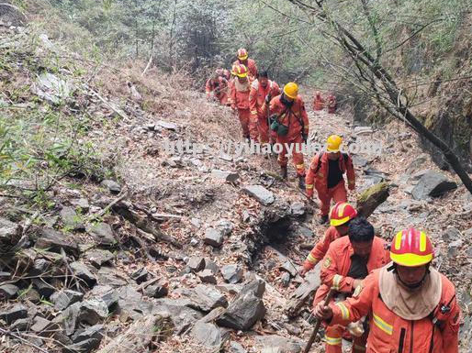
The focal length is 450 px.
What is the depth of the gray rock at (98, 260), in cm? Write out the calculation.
Edges: (86, 258), (114, 258)
True span: about 31.2 cm
Apparent span = 114 - 86 = 28 px
Distance from the camera = focal length * true span / apparent span = 450 * 31.2 / 28 = 501.4 cm
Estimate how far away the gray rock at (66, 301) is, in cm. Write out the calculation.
Edges: (53, 308), (82, 293)
True span: about 29.0 cm
Apparent span = sqrt((82 - 53)^2 + (308 - 293)^2) = 33 px
Distance from the camera = focal length * true span / apparent span = 450 * 29.0 / 33 = 395.5 cm
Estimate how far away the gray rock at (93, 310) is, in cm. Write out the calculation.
Edges: (78, 312), (108, 312)
True span: about 26.5 cm
Apparent span = 108 - 78 = 30 px
Distance from the camera = focal length * true span / apparent span = 450 * 26.5 / 30 = 397.5 cm
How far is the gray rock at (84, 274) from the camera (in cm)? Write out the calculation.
Edges: (71, 262), (94, 285)
True span: about 33.0 cm
Apparent span = sqrt((94 - 71)^2 + (285 - 262)^2) = 33 px
Distance from the camera = focal length * true span / apparent span = 450 * 33.0 / 33 = 450.0 cm
